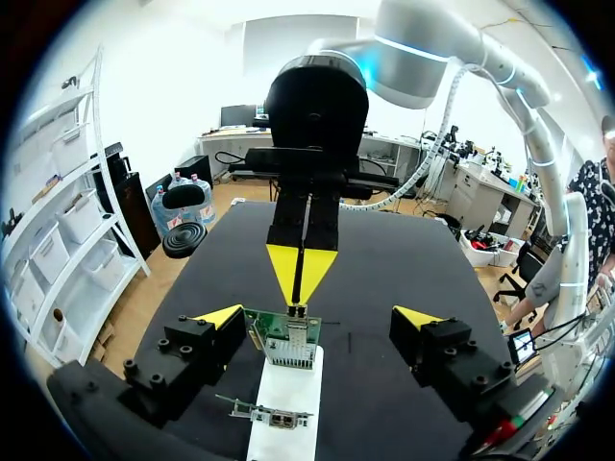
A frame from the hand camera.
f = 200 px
Comparing point x=315, y=237 and point x=230, y=148, the more distant object is point x=230, y=148.
The estimated distance from point x=315, y=237 to point x=173, y=240 is 122.6 centimeters.
The distance between the camera and point x=173, y=240 comes out to 100.0 centimeters.
Point x=251, y=316 sits 15.5 centimeters from the camera.
Between point x=379, y=256 and point x=186, y=171, the nearer to the camera turns out to be point x=379, y=256.
By my estimate, point x=375, y=153 is 252.9 centimeters from the camera.
